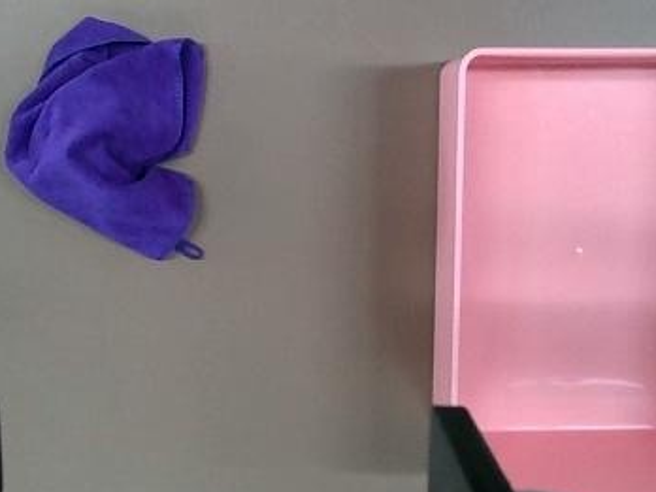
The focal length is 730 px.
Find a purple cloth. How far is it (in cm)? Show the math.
Pixel: (112, 108)
Edges: (102, 233), (107, 24)
Size in the image = sqrt((107 - 102)**2 + (233 - 24)**2) = 209 px
Physical size ~ 15.6 cm
Distance = focal length * physical size / size in the image = 730 * 15.6 / 209 = 54.5 cm
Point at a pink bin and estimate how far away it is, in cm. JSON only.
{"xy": [632, 196], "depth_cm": 56.6}
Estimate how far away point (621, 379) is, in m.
0.585
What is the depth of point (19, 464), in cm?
60.7
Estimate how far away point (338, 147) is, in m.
0.568
